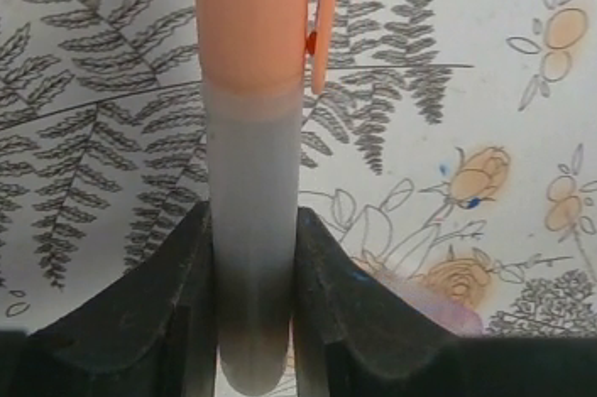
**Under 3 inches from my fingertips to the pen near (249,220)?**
Yes

